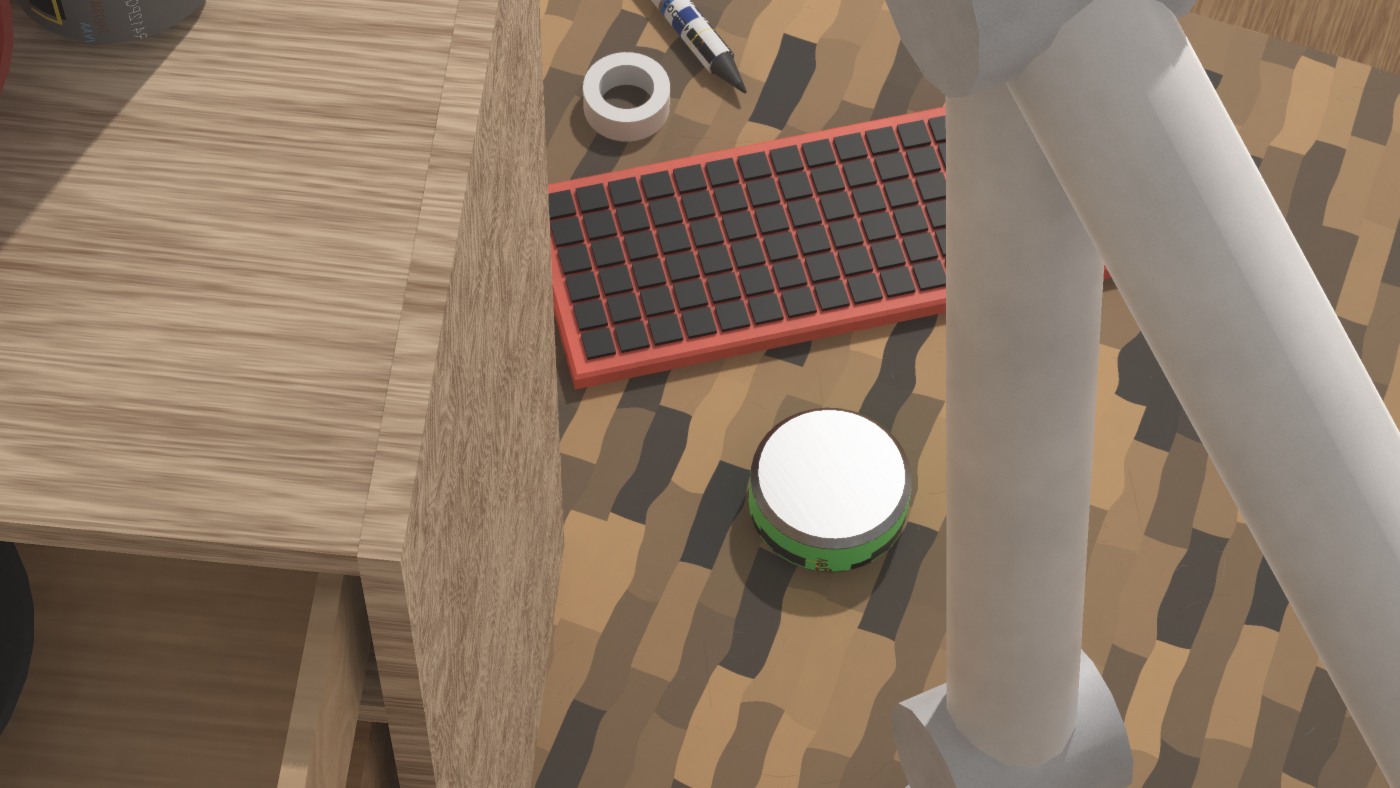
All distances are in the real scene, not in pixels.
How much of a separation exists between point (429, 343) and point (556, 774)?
566 mm

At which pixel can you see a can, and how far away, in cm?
[829,489], 143.0 cm

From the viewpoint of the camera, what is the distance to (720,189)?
1.548 metres

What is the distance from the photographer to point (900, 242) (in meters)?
1.536

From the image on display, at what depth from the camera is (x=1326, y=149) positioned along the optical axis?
159.3 cm

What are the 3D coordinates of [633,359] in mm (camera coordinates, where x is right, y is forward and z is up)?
(-36, 1493, 19)

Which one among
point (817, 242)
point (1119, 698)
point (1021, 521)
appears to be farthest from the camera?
point (817, 242)

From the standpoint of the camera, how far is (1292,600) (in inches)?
35.50

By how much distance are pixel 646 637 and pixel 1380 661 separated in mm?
595

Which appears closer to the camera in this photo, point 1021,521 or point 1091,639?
point 1021,521

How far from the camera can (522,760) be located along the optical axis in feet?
4.316

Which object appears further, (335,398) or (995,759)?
(995,759)

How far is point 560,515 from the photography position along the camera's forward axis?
55.26 inches

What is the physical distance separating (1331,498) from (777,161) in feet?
2.374

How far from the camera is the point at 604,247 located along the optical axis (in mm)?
1526

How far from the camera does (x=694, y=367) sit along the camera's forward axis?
1.507m

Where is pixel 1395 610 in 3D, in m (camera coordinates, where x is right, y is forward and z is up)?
(0.223, 0.876, -0.069)

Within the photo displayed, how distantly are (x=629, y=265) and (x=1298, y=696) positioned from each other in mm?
431
